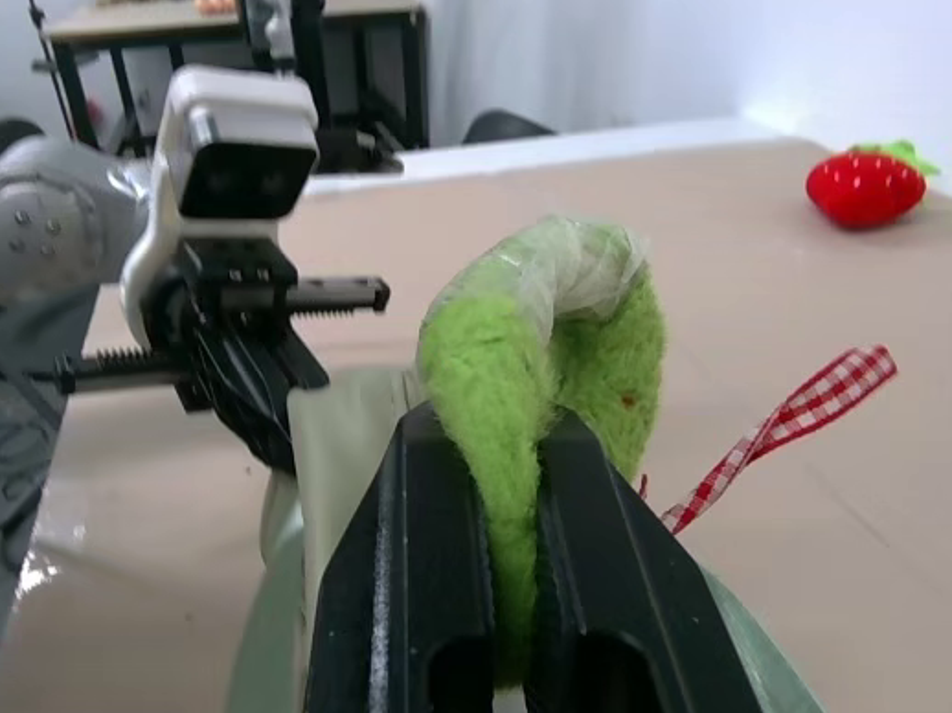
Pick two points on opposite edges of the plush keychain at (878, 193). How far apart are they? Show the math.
Real size ≈ 7.3 cm
Endpoints: (855, 147), (892, 221)
Size in pixels = √((892 - 855)² + (221 - 147)²) = 83 px
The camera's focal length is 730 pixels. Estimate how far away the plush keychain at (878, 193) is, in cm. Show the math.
Distance from the camera = focal length · real size / size in pixels = 730 · 7.3 / 83 = 64.2 cm
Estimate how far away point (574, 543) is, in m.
0.062
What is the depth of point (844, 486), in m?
0.357
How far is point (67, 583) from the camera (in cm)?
33.3
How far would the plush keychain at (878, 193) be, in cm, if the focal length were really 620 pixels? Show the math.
Distance from the camera = focal length · real size / size in pixels = 620 · 7.3 / 83 = 54.5 cm
